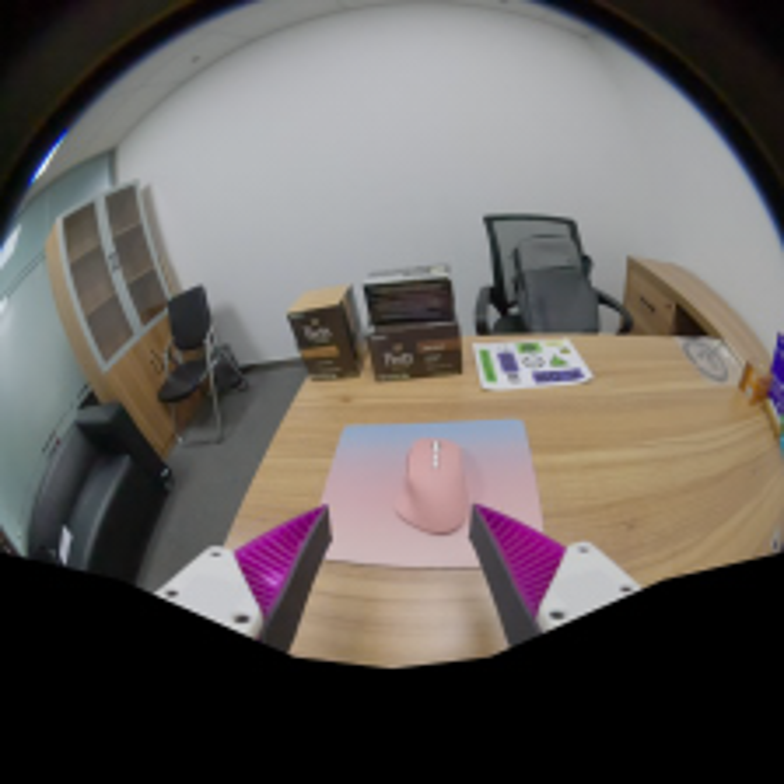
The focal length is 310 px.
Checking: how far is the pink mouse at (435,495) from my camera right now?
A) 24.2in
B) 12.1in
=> B
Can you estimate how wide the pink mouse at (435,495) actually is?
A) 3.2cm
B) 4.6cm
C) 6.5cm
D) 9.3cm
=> C
